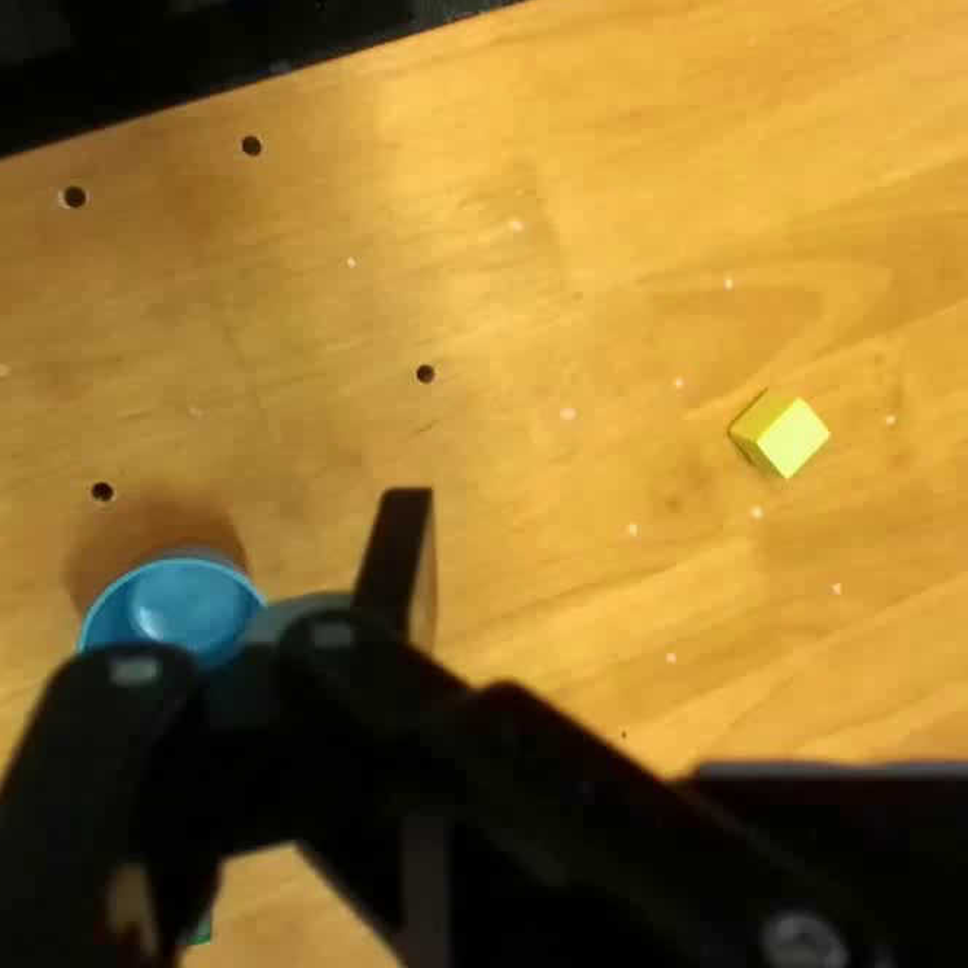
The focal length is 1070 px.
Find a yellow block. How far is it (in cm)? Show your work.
Position in the image: (783, 432)
Edge pixels: (750, 461), (808, 404)
Apparent span = √((808 - 750)² + (461 - 404)²) = 81 px
Real span ≈ 4.3 cm
Distance = focal length · real span / apparent span = 1070 · 4.3 / 81 = 56.8 cm
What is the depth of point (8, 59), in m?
1.14
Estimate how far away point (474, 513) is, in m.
0.54
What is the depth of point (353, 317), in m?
0.52
